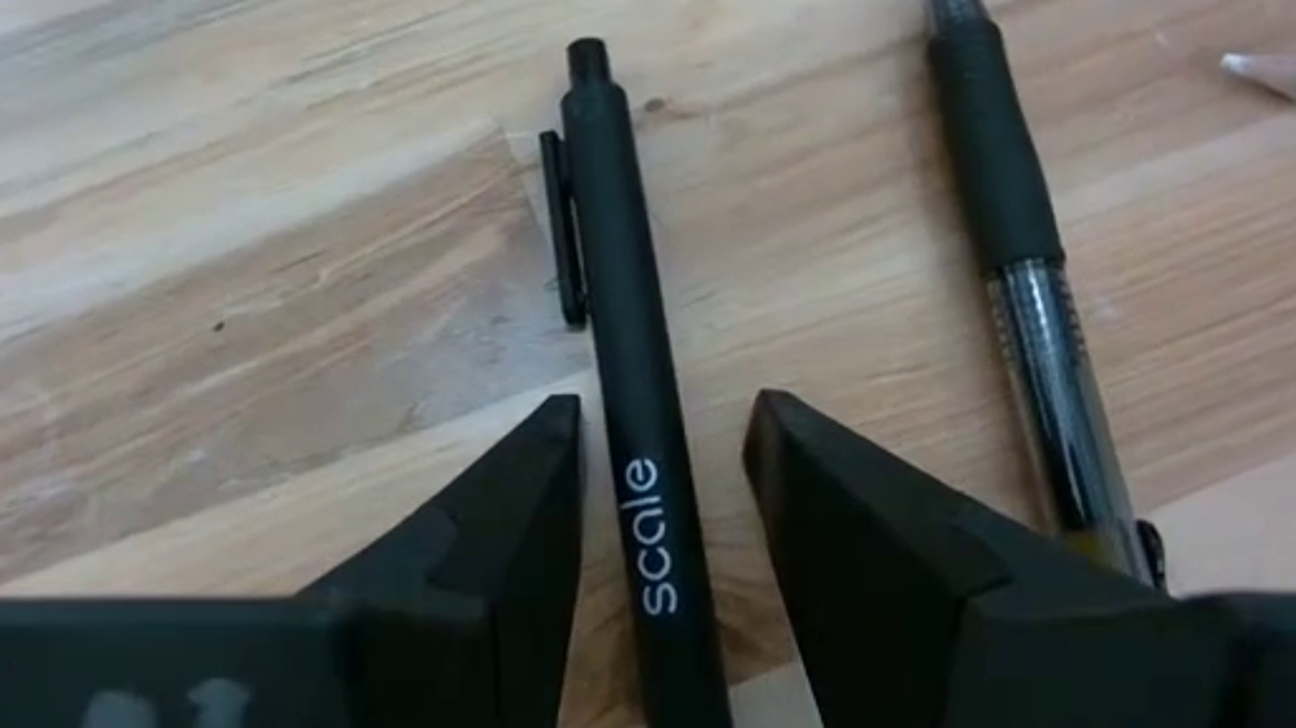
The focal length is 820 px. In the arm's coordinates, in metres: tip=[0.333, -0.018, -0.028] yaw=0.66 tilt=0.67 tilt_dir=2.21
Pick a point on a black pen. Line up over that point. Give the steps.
Black pen: at (630, 334)
Where the gripper would land: (667, 433)
Offset right in the image ≈ -0.005 m
Offset up in the image ≈ 0.011 m
Image right, in the arm's axes = (cos(yaw), sin(yaw)) = (cos(0.66), sin(0.66)) = (0.790, 0.613)
Image up, in the arm's axes = (-sin(yaw), cos(yaw)) = (-0.613, 0.790)
Move = offset right × image right + offset up × image up = -0.005 × (0.790, 0.613) + 0.011 × (-0.613, 0.790) = (-0.011, 0.006) m
Target = tip + move = (0.333, -0.018) + (-0.011, 0.006) = (0.322, -0.012) m
Distance to move = √((-0.011)² + 0.006²) = 0.013 m
Lined up before moving (within 0.02 m)? 0.013 < 0.02, so yes
